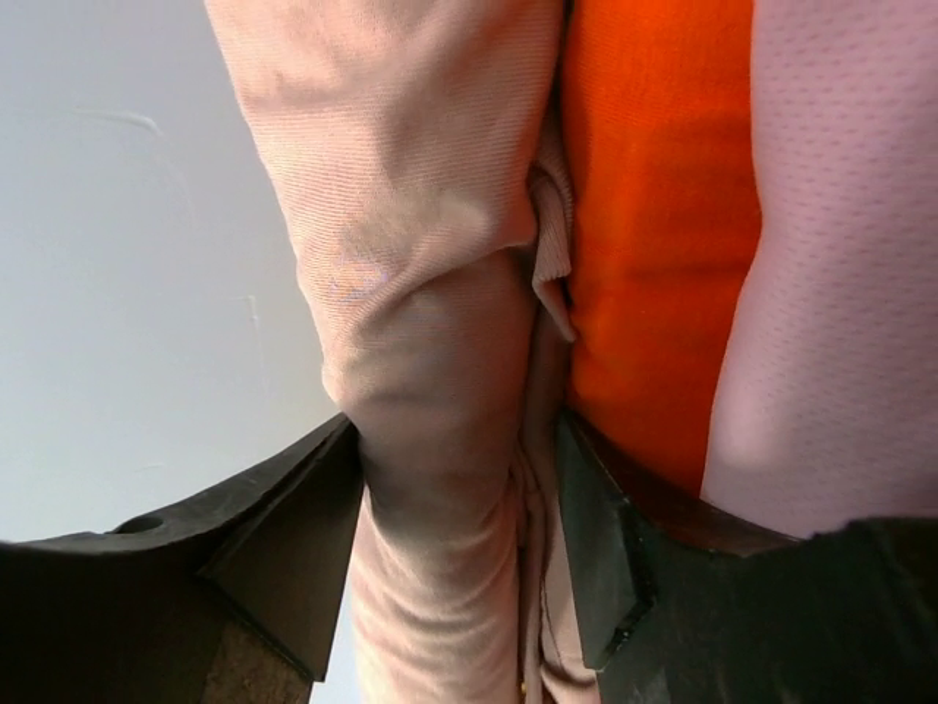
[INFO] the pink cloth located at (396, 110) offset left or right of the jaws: left: 0.3 inches
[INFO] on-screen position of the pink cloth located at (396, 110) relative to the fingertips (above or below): above
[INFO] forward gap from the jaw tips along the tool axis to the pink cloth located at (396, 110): 0.4 inches
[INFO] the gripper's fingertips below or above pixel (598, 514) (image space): above
